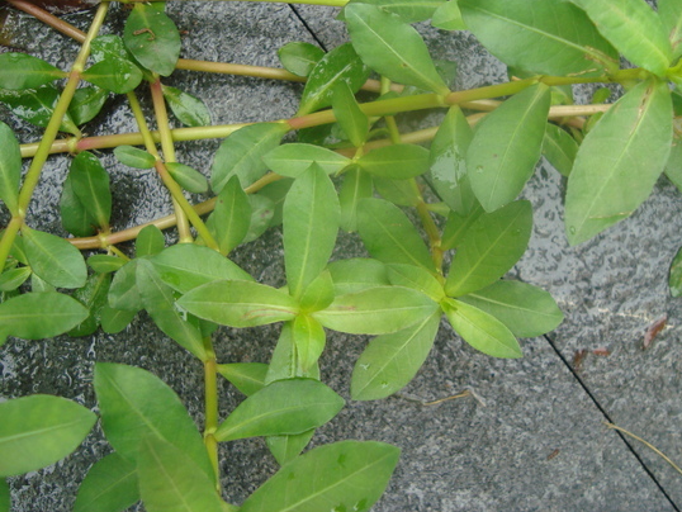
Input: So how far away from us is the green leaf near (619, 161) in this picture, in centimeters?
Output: 29.6 cm
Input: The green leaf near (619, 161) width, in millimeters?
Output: 23 mm
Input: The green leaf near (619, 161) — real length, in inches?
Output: 2.1 in
